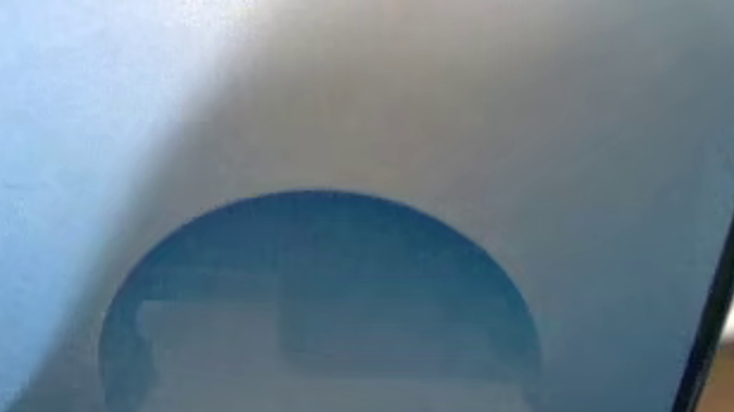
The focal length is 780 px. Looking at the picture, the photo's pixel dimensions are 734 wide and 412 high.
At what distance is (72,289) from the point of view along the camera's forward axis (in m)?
0.072

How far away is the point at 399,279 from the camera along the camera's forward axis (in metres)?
0.072

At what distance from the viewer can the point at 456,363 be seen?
0.076m

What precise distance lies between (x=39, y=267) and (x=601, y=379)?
0.182 ft

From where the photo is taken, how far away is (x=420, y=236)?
7.0 cm

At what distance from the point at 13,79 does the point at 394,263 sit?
0.036m

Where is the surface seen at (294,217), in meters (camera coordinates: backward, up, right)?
(-0.069, -0.001, -0.007)

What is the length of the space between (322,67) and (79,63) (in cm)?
2.0

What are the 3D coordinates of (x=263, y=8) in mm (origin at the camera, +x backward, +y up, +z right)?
(-61, 15, -8)

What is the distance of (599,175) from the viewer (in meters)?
0.067

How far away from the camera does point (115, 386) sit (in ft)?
0.252

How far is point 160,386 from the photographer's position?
0.252 feet

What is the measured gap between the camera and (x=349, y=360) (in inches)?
2.98

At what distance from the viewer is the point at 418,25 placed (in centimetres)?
6.1

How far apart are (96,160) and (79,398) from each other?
0.088 feet

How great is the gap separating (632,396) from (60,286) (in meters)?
0.057

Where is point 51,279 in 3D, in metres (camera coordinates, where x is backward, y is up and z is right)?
(-0.071, -0.007, -0.030)
